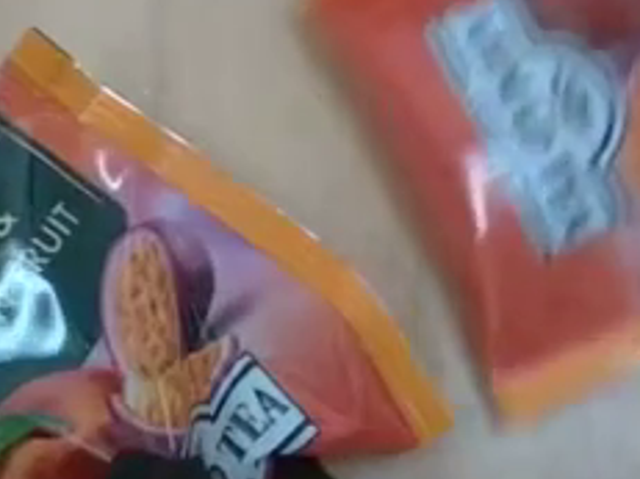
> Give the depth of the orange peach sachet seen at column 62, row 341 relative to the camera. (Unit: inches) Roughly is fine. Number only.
4
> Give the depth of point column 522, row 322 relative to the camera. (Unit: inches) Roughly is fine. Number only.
4
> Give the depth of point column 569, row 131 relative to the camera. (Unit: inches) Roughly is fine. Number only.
5
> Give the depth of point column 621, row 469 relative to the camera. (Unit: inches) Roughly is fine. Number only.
4
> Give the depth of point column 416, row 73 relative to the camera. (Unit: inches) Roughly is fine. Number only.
5
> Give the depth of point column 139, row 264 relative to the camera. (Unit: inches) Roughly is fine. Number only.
4
